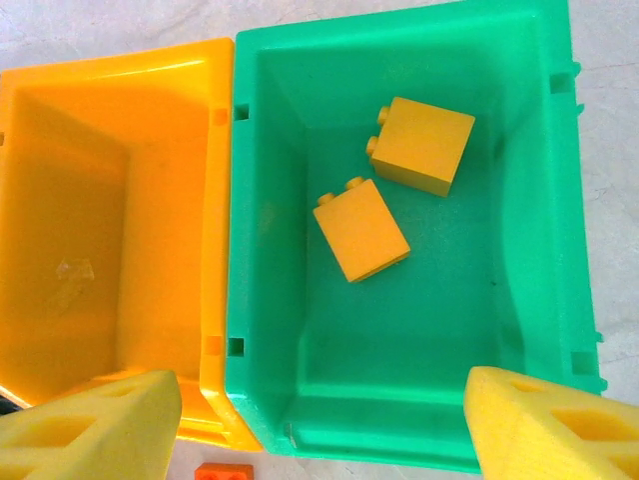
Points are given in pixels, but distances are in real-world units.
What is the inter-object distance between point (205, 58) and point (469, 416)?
158 mm

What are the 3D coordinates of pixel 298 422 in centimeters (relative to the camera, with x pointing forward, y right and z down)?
(16.7, -0.7, 7.7)

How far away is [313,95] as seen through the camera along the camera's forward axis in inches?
7.31

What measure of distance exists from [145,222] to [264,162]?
12.1 centimetres

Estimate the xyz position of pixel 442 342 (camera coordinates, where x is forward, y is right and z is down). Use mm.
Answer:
(198, 65, 51)

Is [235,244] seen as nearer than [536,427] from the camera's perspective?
No

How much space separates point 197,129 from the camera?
22.8 cm

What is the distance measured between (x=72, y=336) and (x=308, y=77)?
0.18 metres

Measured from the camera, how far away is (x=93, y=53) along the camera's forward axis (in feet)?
0.91

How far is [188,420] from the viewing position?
0.581 feet

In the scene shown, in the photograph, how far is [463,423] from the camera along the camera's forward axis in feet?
0.52

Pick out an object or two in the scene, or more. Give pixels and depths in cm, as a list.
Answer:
- green bin (265, 300): 15.7 cm

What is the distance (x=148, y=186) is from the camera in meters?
0.25

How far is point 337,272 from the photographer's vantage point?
0.702ft

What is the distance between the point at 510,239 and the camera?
17.0 cm

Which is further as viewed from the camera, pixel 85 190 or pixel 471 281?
pixel 85 190

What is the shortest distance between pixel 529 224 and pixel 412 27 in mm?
84

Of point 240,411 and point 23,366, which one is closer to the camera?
point 240,411
